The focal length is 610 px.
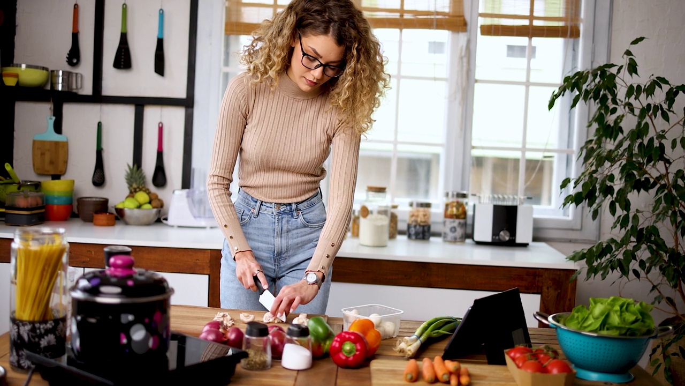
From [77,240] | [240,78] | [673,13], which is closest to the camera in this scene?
[240,78]

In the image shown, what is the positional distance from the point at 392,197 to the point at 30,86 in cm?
204

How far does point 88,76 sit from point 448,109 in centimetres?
201

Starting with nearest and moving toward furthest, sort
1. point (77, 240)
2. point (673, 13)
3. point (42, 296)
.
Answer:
1. point (42, 296)
2. point (77, 240)
3. point (673, 13)

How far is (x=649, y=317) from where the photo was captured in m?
1.34

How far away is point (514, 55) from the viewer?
11.1ft

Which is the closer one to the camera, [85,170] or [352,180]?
[352,180]

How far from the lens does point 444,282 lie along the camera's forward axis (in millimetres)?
2762

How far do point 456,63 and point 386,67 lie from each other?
15.4 inches

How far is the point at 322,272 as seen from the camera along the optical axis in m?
1.87

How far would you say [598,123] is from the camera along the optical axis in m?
2.66

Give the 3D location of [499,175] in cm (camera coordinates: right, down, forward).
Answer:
(89, -10, 344)

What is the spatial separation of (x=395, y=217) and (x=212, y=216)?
3.18 ft

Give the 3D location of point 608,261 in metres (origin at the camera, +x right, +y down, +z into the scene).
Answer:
(1.14, 0.29, 2.61)

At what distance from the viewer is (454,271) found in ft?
9.03

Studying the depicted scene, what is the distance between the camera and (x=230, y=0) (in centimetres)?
335

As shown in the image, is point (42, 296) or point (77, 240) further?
point (77, 240)

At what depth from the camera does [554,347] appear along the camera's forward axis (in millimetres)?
1593

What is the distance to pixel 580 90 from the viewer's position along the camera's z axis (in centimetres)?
262

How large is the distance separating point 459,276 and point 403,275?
0.25 meters

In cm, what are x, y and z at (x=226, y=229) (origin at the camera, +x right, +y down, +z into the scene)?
(-36, 11, 191)

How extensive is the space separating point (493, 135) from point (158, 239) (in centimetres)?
189

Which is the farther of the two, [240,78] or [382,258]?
[382,258]
